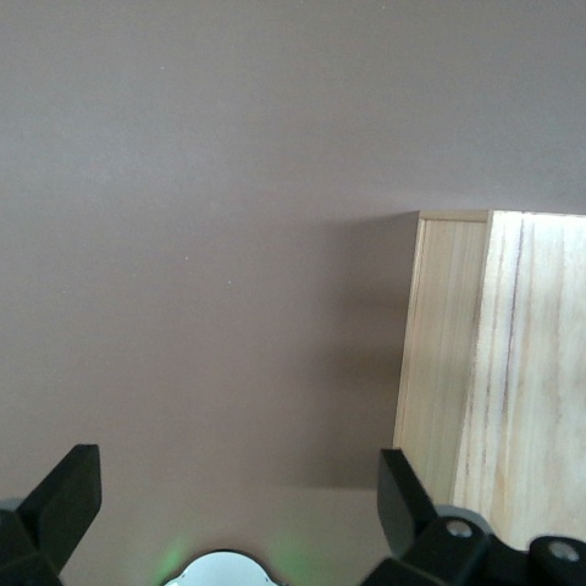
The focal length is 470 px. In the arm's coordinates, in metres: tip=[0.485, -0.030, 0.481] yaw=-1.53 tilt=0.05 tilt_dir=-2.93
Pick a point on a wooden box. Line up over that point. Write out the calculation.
Wooden box: at (528, 403)
Spot straight below the gripper: (259, 295)
Offset right in the picture ≈ 0.262 m
Offset up in the picture ≈ -0.085 m
Picture right, in the arm's axes = (cos(yaw), sin(yaw)) = (cos(-1.53), sin(-1.53)) = (0.041, -0.999)
Picture up, in the arm's axes = (-sin(yaw), cos(yaw)) = (0.999, 0.041)
Move = offset right * picture right + offset up * picture up = 0.262 * (0.041, -0.999) + (-0.085) * (0.999, 0.041) = (-0.074, -0.265) m
New position = tip + move = (0.485, -0.030) + (-0.074, -0.265) = (0.411, -0.295) m
Distance to move = sqrt((-0.074)^2 + (-0.265)^2) = 0.275 m
Lined up already (within 0.02 m)? 0.275 >= 0.02, so no
